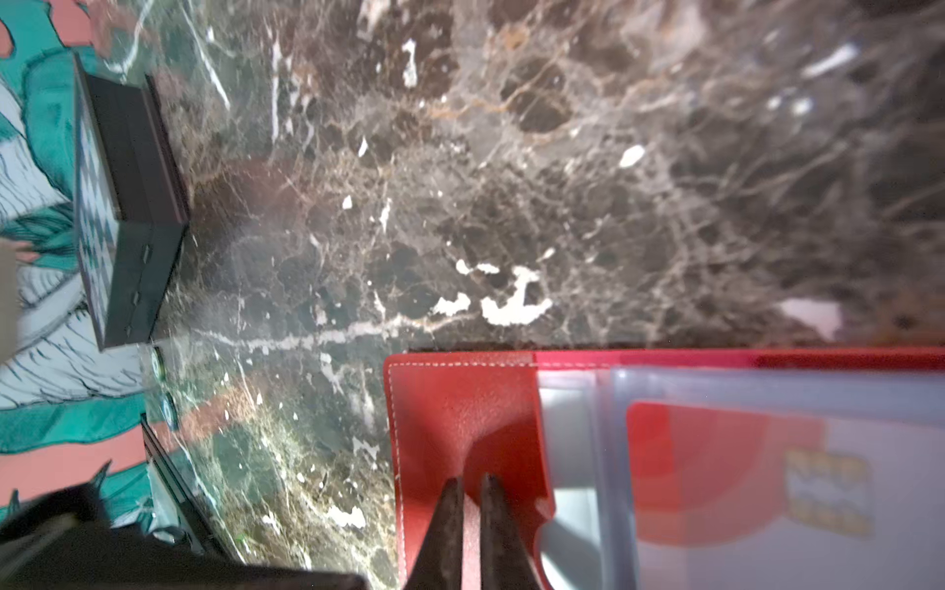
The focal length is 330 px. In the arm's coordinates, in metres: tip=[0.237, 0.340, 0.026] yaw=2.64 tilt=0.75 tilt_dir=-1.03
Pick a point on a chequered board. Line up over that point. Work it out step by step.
Chequered board: at (96, 207)
Spot straight below the gripper: (487, 476)
Error right in the picture ≈ -0.338 m
Error up in the picture ≈ 0.103 m
Picture right, in the arm's axes = (cos(yaw), sin(yaw)) = (cos(2.64), sin(2.64)) = (-0.877, 0.481)
Picture up, in the arm's axes = (-sin(yaw), cos(yaw)) = (-0.481, -0.877)
Move = error right × picture right + error up × picture up = -0.338 × (-0.877, 0.481) + 0.103 × (-0.481, -0.877) = (0.247, -0.253) m
New position = tip + move = (0.237, 0.340) + (0.247, -0.253) = (0.484, 0.087) m
Distance to move = √(0.247² + (-0.253)²) = 0.354 m
Lined up already (within 0.02 m)? 0.354 ≥ 0.02, so no
